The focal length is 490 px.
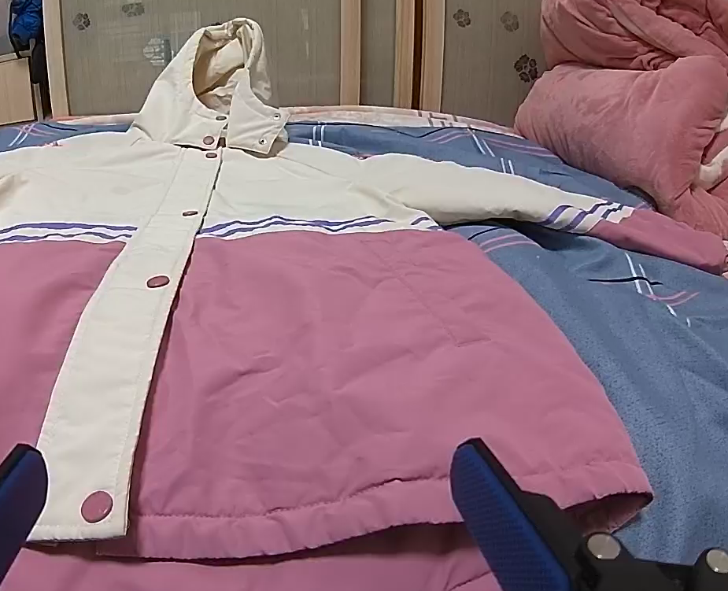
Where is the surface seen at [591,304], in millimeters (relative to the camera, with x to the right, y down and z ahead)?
(174, 6, 338)

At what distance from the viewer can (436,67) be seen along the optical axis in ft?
3.917

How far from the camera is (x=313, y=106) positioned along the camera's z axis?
1.147m

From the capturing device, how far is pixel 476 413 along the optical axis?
0.215 metres

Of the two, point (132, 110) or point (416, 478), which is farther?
point (132, 110)

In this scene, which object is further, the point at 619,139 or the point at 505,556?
the point at 619,139

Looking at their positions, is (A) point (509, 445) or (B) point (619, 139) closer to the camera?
(A) point (509, 445)

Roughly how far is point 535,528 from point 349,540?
0.108m

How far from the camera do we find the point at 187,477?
0.568 ft

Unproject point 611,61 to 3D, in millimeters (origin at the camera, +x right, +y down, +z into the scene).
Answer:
(515, -446, 786)

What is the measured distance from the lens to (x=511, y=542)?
8.5 cm

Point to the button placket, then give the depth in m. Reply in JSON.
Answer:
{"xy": [149, 307], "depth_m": 0.259}

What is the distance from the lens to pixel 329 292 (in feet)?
0.961

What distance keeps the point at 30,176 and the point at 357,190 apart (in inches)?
13.81

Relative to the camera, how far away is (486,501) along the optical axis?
98 mm

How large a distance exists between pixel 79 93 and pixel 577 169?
1191mm

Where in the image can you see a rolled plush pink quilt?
[668, 86]

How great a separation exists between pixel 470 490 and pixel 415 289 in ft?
0.667

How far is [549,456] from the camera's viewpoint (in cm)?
20.0
